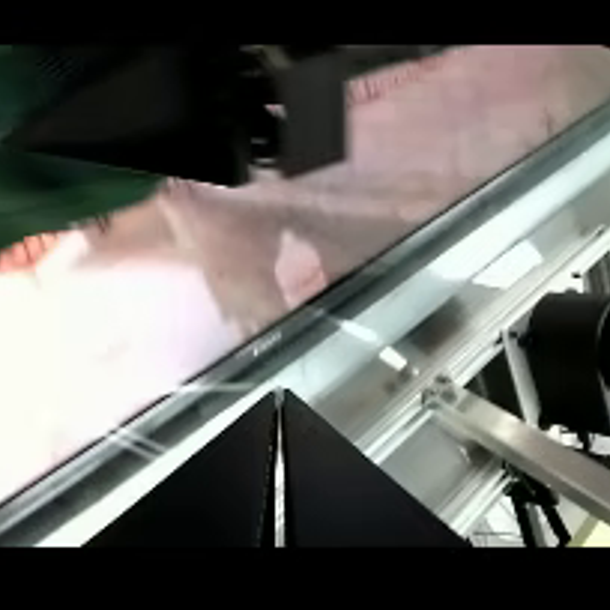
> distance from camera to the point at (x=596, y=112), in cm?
roughly 83.7 centimeters
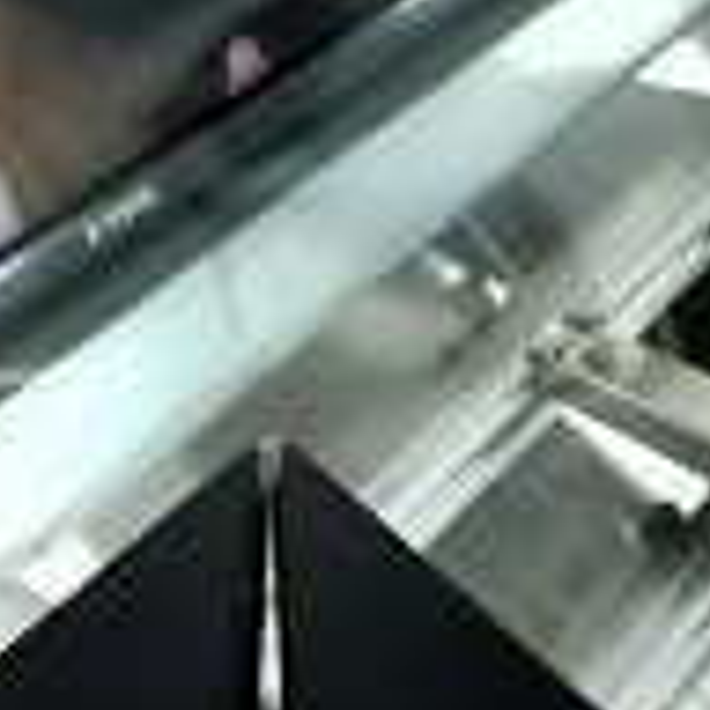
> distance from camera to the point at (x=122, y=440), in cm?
roughly 47.7 centimeters
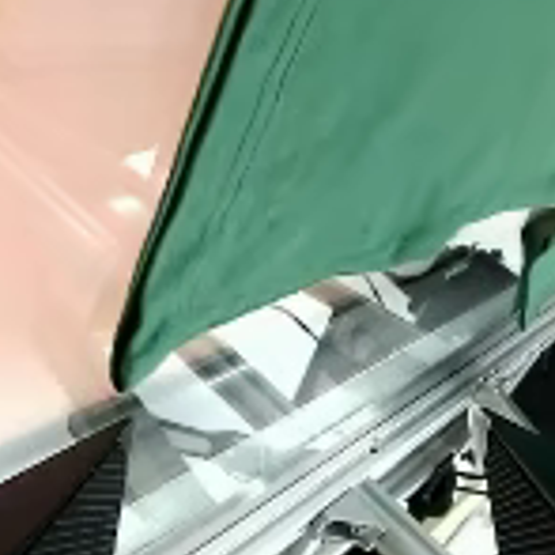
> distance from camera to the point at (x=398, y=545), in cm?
roughly 48.5 centimeters
